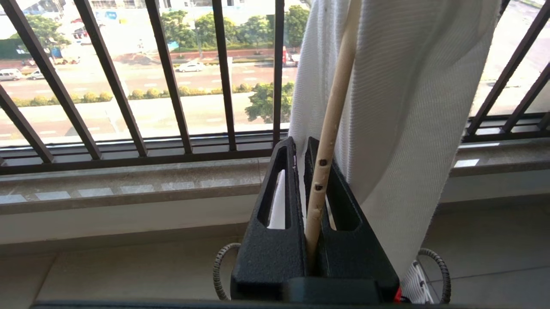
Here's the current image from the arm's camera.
(1) how far away is the point at (x=475, y=119) from the camera in this shot
In centimetres, please. Answer in JSON.
Solution: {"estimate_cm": 92.5}
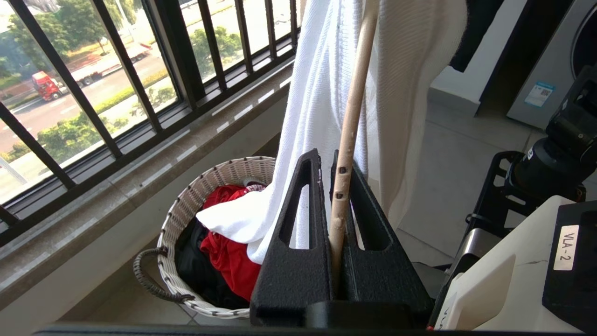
(2) how far away is the point at (x=474, y=276) from the camera in this shot
In centimetres, please. Answer in JSON.
Solution: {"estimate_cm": 36.7}
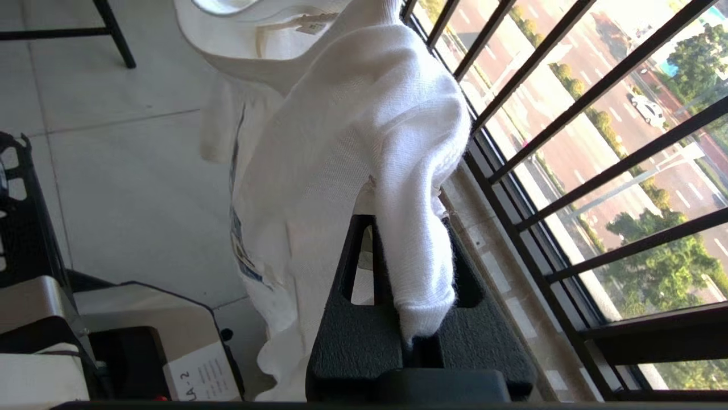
(3) how far away is the point at (x=59, y=391) from the camera in this shot
In centimetres, please. Answer in JSON.
Solution: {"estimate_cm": 36.4}
